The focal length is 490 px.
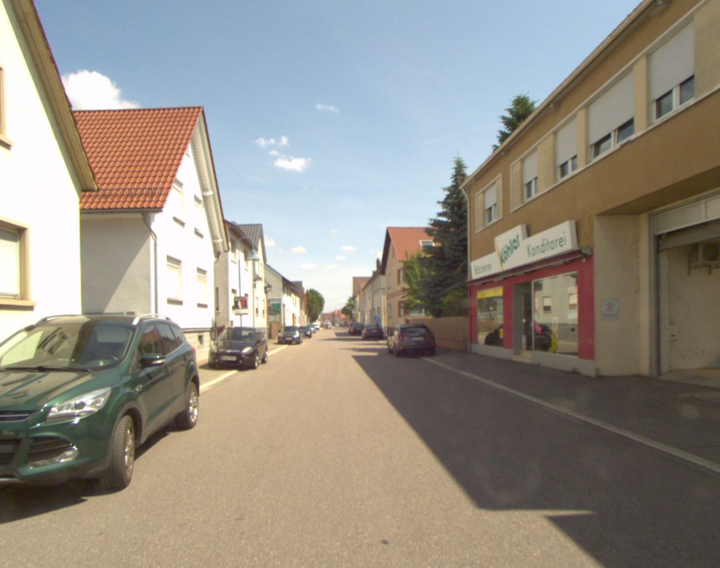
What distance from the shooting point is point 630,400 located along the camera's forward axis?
9.55 metres

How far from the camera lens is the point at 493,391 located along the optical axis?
11746 mm

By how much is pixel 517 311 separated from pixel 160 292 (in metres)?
12.0

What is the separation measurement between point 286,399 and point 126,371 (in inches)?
231

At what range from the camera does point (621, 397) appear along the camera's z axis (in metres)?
10.00

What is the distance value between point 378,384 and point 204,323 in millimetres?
10287

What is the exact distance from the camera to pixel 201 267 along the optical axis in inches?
795

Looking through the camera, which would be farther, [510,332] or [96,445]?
[510,332]

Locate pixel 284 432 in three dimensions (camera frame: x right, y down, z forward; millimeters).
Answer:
(-1186, 2291, 7386)

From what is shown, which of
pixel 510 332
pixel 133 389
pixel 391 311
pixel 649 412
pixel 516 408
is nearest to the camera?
pixel 133 389

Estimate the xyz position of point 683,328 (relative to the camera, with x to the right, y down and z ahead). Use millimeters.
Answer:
(7805, 1137, 12364)

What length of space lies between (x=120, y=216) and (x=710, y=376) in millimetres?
16073

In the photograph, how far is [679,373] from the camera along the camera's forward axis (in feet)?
40.2

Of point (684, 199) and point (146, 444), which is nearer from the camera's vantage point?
point (146, 444)

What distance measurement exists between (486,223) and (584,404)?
1254 centimetres

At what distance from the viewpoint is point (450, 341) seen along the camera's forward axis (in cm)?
2615

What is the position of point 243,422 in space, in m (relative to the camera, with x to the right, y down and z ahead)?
(-2.02, 2.38, 8.17)

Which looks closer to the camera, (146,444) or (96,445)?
(96,445)

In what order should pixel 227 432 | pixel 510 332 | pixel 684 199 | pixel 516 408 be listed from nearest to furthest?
pixel 227 432 → pixel 516 408 → pixel 684 199 → pixel 510 332

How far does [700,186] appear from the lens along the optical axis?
31.2ft

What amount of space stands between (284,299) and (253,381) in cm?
4544

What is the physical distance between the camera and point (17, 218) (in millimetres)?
8744

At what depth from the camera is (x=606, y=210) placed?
11937 mm
